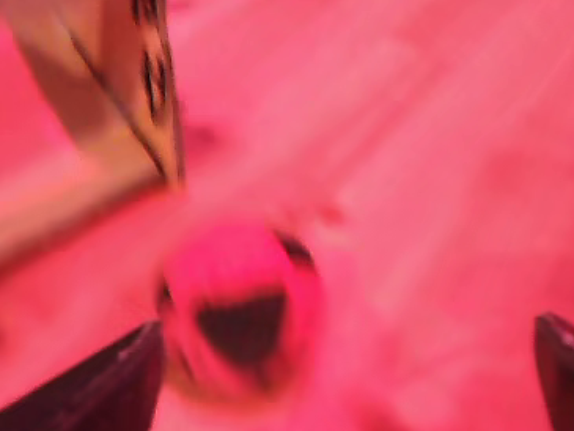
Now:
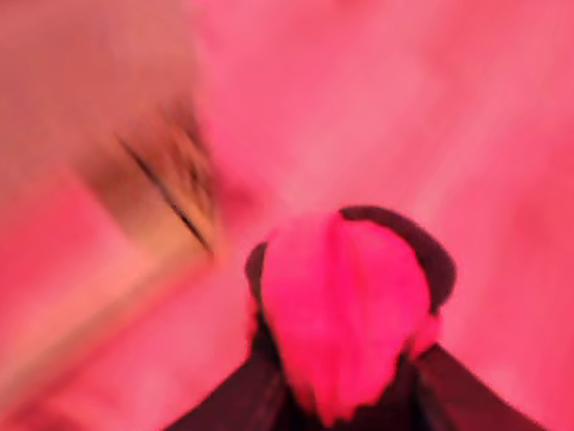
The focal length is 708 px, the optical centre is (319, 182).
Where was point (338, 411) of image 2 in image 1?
moved
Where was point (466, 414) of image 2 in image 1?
on the gripper
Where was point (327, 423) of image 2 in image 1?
moved
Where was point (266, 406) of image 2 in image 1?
on the gripper
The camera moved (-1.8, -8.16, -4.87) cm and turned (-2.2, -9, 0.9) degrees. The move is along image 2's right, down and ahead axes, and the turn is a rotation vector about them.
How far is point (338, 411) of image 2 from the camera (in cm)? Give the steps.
Match in image 1: it moved, so can't triangulate
Estimated depth ≈ 10.0 cm
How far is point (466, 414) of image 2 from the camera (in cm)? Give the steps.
Match in image 1: it moves with the camera, so can't triangulate
Estimated depth ≈ 9.0 cm
